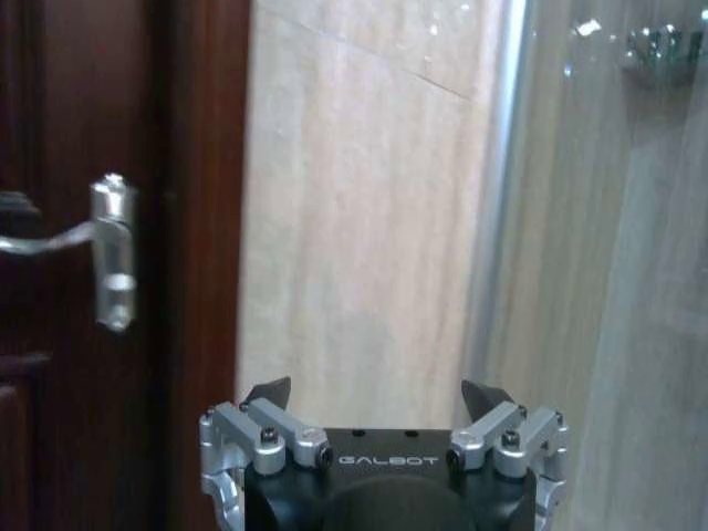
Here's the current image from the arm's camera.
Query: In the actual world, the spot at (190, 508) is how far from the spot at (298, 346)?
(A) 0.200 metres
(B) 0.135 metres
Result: (A) 0.200 metres
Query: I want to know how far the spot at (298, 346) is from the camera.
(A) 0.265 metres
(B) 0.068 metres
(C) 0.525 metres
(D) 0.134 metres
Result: (C) 0.525 metres
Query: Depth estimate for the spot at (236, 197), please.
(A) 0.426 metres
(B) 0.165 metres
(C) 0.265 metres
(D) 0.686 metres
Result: (A) 0.426 metres
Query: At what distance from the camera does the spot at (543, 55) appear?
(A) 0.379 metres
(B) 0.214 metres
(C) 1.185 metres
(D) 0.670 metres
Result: (D) 0.670 metres
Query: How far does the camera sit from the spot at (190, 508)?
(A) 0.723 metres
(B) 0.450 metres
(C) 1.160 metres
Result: (B) 0.450 metres
